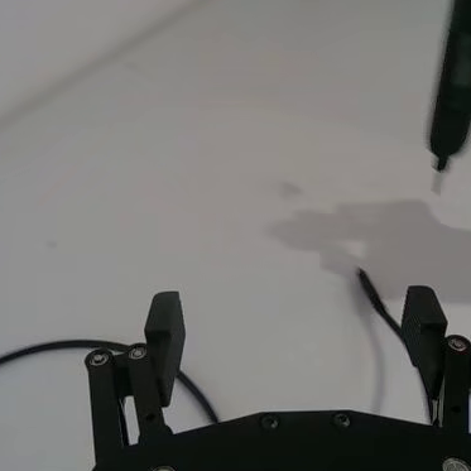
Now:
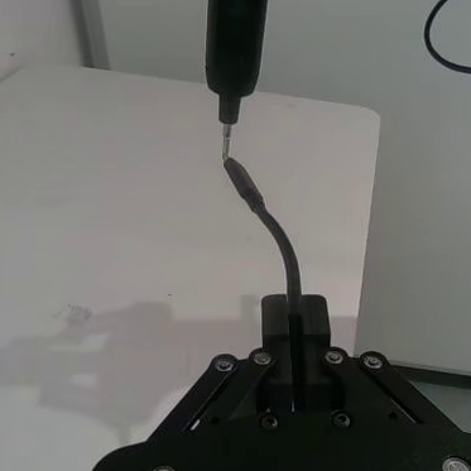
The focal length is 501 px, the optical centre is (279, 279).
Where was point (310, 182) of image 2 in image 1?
out of view
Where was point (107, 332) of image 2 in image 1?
[316, 209]
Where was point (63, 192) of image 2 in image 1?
[284, 85]
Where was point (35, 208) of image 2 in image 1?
[259, 96]
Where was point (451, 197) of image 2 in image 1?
out of view
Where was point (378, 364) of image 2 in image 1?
on the gripper
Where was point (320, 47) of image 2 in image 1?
out of view
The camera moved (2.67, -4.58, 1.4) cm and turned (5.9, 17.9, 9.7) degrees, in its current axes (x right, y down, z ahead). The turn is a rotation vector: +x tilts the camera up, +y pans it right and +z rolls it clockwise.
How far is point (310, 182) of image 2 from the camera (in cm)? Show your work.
In image 1: out of view, so can't triangulate
Estimated depth: about 51.7 cm
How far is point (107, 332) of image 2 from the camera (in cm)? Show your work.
In image 1: (316, 209)
Lens distortion: small
With the camera's turn undone = (316, 209) rotated by (-5.9, -17.9, -9.7) degrees = (150, 268)
Parallax in y = 268 - 332 = -64 px
Pixels from centre = 268 - 279 = -11 px
Depth = (focal length * move down - pixels from centre * move ahead) / parallax = (501 * (-4.58) - (-11) * 1.4) / (-64) = (-2294.58 - (-15.4)) / (-64) = -2279.18 / (-64) = 35.6 cm
